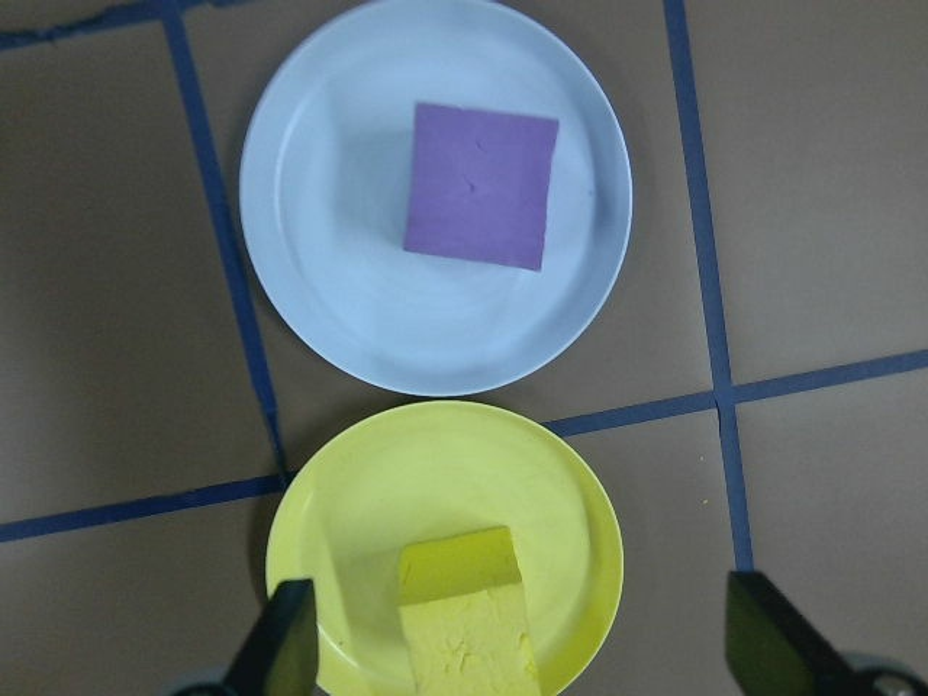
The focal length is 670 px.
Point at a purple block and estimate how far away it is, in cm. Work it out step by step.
Pixel: (479, 183)
Opposite edges: (411, 178), (546, 194)
Size in the image = sqrt((546 - 411)**2 + (194 - 178)**2) = 136 px
True size ~ 6.1 cm
Depth = focal length * true size / size in the image = 670 * 6.1 / 136 = 30.1 cm
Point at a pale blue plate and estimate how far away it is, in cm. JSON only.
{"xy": [321, 261], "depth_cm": 35.1}
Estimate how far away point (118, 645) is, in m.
0.384
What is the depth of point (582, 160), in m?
0.349
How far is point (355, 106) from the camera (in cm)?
34.0
